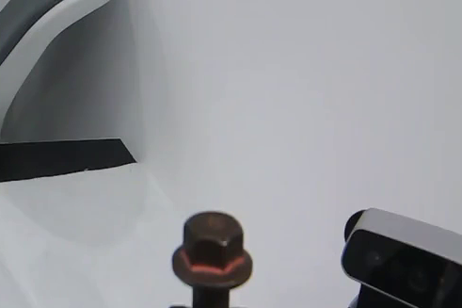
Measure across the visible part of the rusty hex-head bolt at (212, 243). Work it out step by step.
Physical span: about 1.7 cm
Edges: (210, 287), (215, 212)
Apparent span = sqrt((215 - 210)^2 + (287 - 212)^2) = 75 px
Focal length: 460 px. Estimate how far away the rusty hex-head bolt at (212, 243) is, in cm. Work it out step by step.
Distance from the camera = focal length * physical span / apparent span = 460 * 1.7 / 75 = 10.4 cm
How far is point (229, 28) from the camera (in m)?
0.54
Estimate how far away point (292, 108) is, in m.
0.51
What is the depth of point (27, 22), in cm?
43.0
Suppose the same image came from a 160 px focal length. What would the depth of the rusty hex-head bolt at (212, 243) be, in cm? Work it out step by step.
Distance from the camera = focal length * physical span / apparent span = 160 * 1.7 / 75 = 3.6 cm
